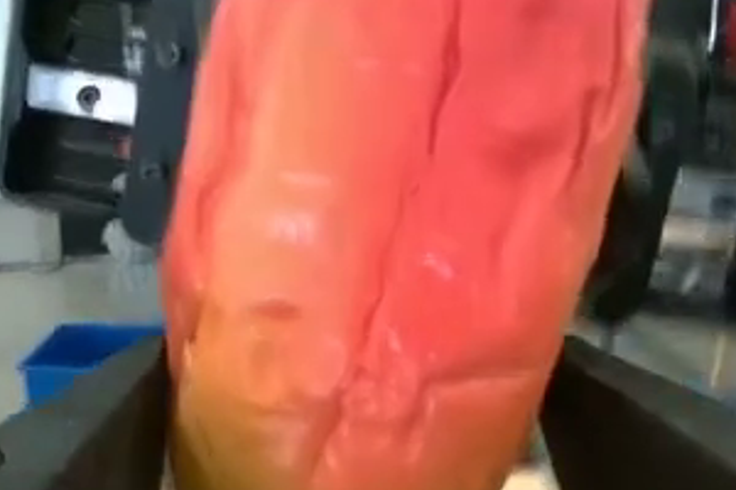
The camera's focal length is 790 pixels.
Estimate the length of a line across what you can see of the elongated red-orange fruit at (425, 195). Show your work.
Physical span ~ 4.8 cm
Edges: (187, 149), (598, 229)
Span in the image = sqrt((598 - 187)**2 + (229 - 149)**2) = 419 px
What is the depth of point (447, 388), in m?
0.086
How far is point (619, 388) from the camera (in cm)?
8.6
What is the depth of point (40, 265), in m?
4.741
